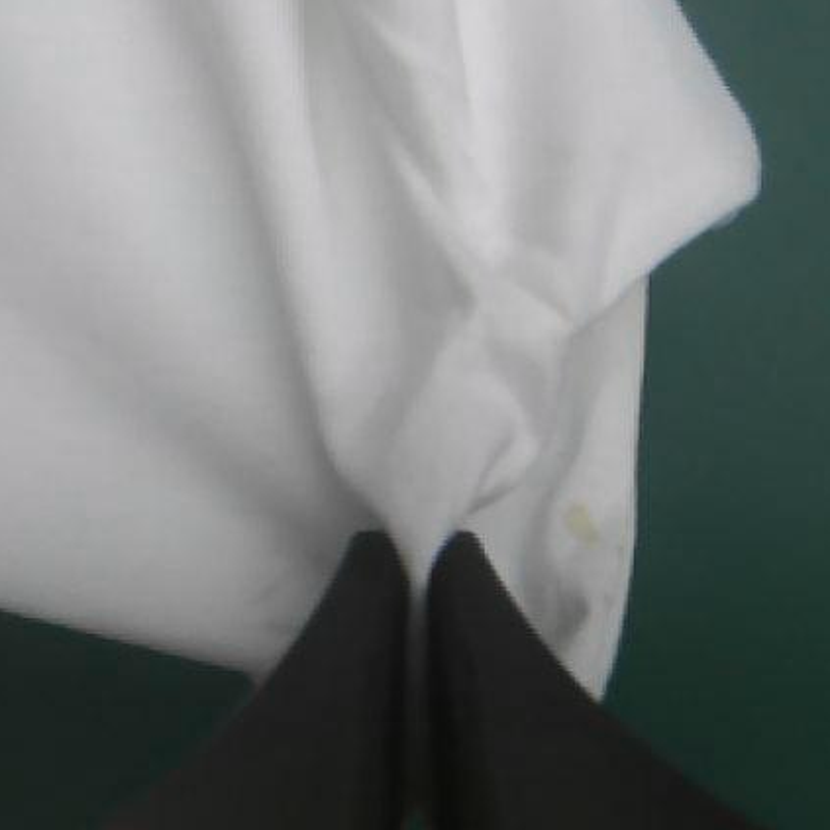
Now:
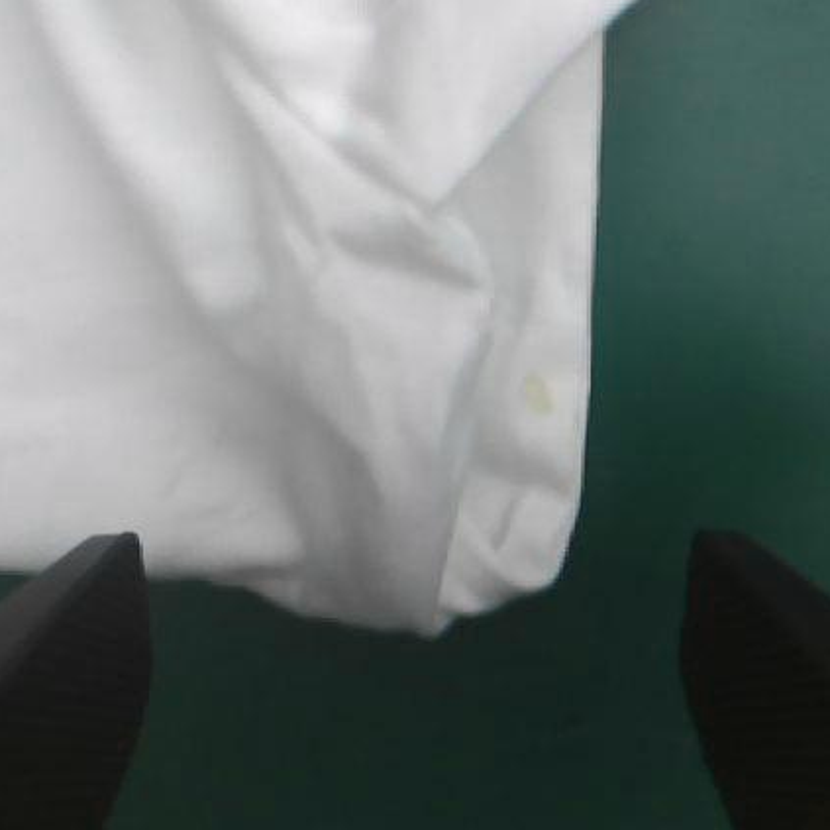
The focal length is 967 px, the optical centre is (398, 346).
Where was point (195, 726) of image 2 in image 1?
out of view
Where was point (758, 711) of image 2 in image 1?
on the gripper
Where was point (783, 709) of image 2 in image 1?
on the gripper
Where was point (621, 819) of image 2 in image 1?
out of view
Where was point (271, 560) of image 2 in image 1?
out of view
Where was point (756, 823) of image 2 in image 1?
on the gripper
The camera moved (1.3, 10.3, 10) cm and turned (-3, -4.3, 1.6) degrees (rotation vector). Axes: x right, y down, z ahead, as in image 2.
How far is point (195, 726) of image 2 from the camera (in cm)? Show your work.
In image 1: out of view, so can't triangulate
Depth ≈ 16.4 cm
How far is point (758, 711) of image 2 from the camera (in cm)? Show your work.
In image 1: it moves with the camera, so can't triangulate
Depth ≈ 10.0 cm
